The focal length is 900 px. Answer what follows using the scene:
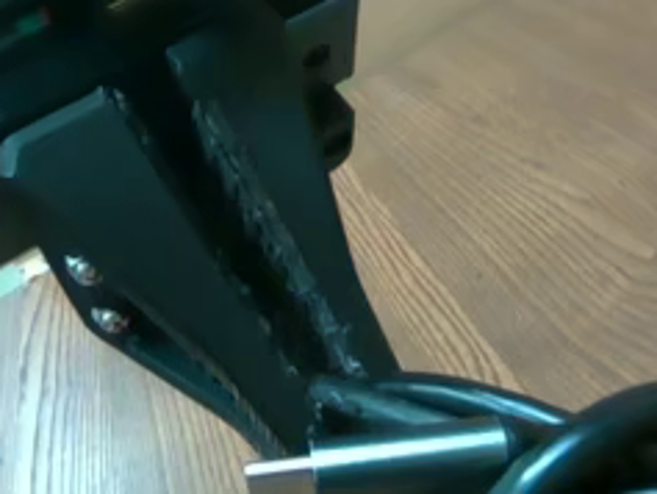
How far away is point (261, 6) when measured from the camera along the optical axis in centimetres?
14.7

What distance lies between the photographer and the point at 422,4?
100.7cm

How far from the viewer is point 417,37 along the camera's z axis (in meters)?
1.024

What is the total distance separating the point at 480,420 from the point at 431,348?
0.527 meters

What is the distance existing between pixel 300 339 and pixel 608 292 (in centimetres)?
49.8

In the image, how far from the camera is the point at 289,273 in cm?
13.8

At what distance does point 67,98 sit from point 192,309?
39 mm

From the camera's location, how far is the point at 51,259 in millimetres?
154

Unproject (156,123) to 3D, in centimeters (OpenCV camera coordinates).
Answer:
(-2.9, -2.0, 14.6)

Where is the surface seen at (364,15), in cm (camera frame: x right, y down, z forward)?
(3.6, -25.4, 99.6)

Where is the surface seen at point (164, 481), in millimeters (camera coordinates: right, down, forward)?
(-119, 168, 639)

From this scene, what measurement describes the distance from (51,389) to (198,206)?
27.61 inches

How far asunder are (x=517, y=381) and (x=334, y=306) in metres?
0.463

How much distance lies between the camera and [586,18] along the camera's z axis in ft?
2.947

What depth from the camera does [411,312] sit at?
670 mm

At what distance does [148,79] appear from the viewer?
0.469ft

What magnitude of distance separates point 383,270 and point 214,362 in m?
0.590

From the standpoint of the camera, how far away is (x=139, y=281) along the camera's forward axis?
0.133m
